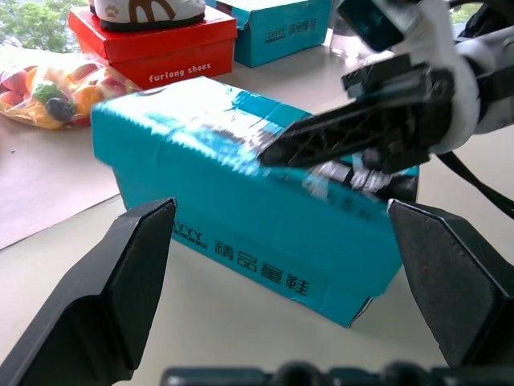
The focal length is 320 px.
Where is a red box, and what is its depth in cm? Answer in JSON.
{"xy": [157, 58], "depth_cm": 37.7}
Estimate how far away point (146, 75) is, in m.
0.38
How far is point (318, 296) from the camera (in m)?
0.20
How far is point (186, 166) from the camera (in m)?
0.18
